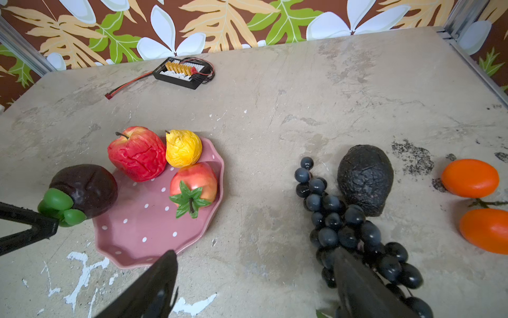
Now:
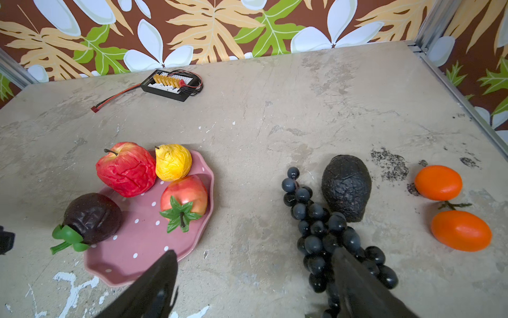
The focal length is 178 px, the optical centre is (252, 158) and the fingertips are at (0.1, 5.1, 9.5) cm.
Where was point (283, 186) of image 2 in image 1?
[296, 176]
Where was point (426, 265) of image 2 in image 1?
[452, 267]
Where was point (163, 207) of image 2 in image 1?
[172, 192]
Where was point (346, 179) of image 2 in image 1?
[366, 169]
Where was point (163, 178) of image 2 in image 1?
[173, 164]
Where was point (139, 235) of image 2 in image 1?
[149, 220]
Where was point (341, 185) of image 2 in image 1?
[359, 176]
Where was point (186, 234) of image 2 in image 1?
[195, 220]
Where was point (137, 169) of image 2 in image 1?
[148, 154]
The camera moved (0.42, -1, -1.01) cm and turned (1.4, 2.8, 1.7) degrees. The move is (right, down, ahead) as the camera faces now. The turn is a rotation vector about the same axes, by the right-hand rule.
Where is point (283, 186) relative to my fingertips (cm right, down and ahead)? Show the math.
Same point in image 1: (296, 176)
Lens distortion: small
With the camera's turn undone = (296, 176) rotated by (-1.4, -2.8, -1.7) degrees = (288, 179)
Parallax in y = 179 - 186 = -7 px, too small to triangulate
Estimated depth: about 24.6 cm
Right of the camera: about 4.2 cm
Down from the camera: about 3.5 cm
From the fingertips = (right, down, depth) - fingertips = (4.2, 3.5, 24.6) - (0.1, 5.1, 9.5) = (4.1, -1.6, 15.1) cm
Is that point where the fingertips would close? no
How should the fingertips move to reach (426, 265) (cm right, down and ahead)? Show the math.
Same point in image 1: (452, 267)
Lens distortion: small
With the camera's turn undone = (452, 267) rotated by (-1.4, -2.8, -1.7) degrees = (439, 262)
Parallax in x = 439 - 426 = 13 px
Pixels from centre = 439 - 252 = 187 px
Depth = (focal length * move right - pixels from centre * move ahead) / parallax = (178 * 0.42 - 187 * (-1.01)) / 13 = (74.76 - (-188.87)) / 13 = 263.63 / 13 = 20.3 cm
Right of the camera: about 19.8 cm
Down from the camera: about 11.4 cm
From the fingertips = (right, down, depth) - fingertips = (19.8, 11.4, 20.3) - (0.1, 5.1, 9.5) = (19.7, 6.3, 10.8) cm
Is that point where the fingertips would close? no
